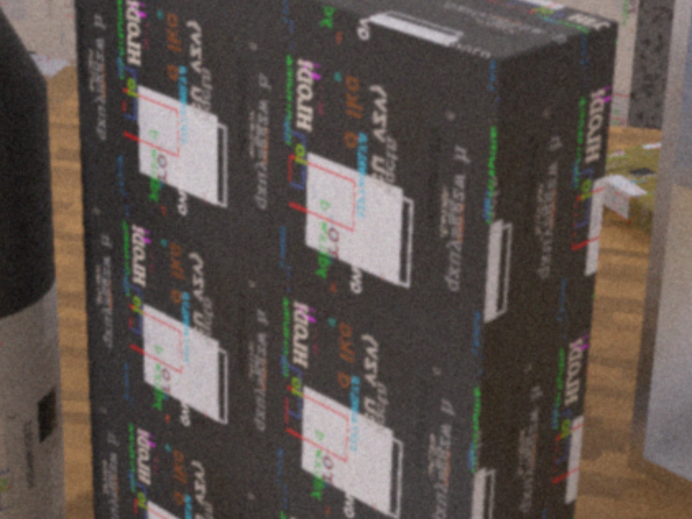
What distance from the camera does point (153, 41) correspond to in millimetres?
635

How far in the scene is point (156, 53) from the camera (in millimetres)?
635

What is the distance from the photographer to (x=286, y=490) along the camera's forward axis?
0.654 m

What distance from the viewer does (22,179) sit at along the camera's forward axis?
675 millimetres

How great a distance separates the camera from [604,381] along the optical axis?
981mm

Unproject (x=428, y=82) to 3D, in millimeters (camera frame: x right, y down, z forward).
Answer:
(24, -52, 548)

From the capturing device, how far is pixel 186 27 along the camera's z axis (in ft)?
2.034

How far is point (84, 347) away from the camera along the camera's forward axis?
3.282 ft

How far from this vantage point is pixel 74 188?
3.936ft

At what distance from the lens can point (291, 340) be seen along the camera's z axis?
2.060 feet
